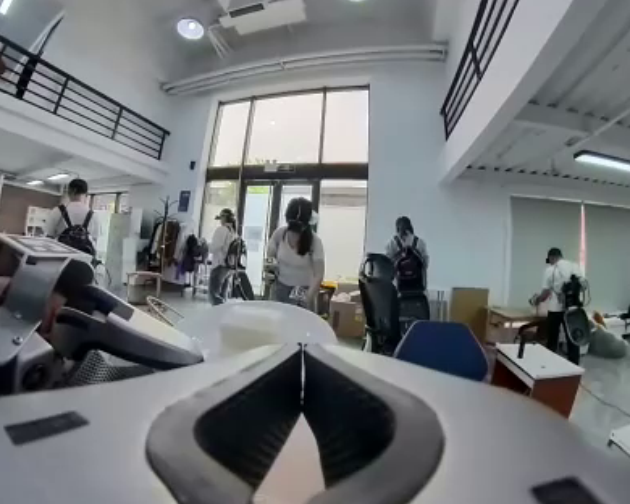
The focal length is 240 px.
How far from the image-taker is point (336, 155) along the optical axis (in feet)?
13.731

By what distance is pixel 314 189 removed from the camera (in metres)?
4.260

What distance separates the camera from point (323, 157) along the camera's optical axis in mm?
4240

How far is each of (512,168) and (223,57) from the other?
5855 millimetres

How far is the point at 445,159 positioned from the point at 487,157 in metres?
0.601

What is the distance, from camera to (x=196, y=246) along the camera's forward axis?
4237 mm

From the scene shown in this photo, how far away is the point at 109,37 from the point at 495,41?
20.151 ft

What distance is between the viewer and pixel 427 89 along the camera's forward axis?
3493mm

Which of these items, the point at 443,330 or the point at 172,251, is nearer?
the point at 443,330

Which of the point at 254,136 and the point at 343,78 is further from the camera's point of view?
the point at 254,136

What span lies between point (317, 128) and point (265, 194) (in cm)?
162.3

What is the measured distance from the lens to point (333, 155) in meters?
4.198

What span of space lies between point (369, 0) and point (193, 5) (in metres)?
3.425

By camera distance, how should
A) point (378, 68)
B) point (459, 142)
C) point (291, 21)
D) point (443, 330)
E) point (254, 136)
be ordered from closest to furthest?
point (443, 330)
point (459, 142)
point (291, 21)
point (378, 68)
point (254, 136)

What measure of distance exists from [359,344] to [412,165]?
9.207 ft

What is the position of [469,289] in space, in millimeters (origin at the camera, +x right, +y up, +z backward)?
(2268, -600, -3284)

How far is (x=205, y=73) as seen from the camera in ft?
12.997

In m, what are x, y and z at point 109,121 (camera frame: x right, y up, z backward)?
(-3.944, 2.378, -3.353)

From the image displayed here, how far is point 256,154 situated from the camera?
14.780 ft

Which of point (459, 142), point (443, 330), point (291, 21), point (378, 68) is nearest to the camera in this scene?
point (443, 330)

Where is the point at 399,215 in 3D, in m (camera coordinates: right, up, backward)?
(1.335, 0.552, -3.680)

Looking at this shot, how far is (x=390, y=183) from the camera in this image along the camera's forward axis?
3.730 m

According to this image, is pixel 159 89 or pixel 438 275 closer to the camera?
pixel 438 275
